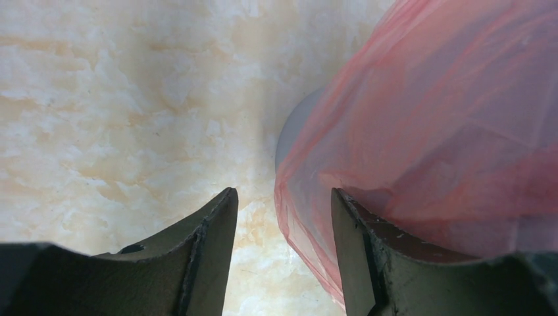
From this vantage point, how far off is the point at (276, 241)?
A. 327 millimeters B. 195 millimeters C. 549 millimeters D. 921 millimeters
A.
Let me know the depth of the point at (255, 14).
A. 2437 millimeters B. 1207 millimeters C. 597 millimeters D. 296 millimeters
D.
In this picture, how far from the camera is the point at (239, 117)?
A. 516 millimeters B. 301 millimeters
B.
